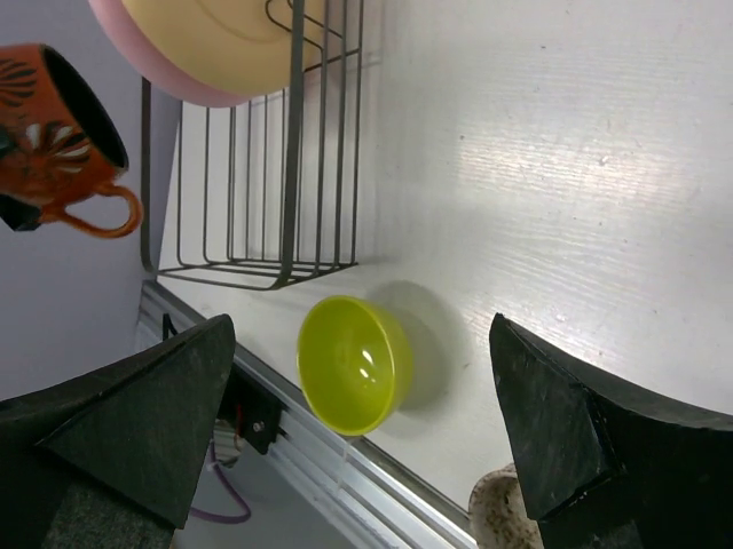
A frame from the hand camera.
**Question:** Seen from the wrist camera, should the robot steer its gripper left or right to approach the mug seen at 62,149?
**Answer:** left

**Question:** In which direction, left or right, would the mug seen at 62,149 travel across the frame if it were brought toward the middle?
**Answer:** right

